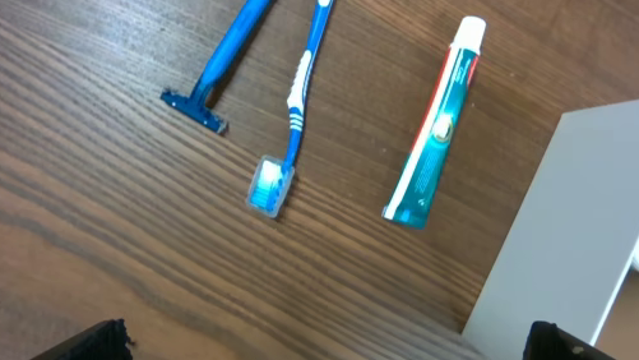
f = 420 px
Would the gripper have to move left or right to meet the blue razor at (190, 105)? left
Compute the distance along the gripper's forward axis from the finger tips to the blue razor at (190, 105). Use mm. 185 mm
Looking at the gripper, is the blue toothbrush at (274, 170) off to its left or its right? left
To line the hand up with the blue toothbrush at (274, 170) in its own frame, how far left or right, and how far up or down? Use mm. left 34 mm, down 30 mm
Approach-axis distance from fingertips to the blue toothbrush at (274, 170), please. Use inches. 6.8 in
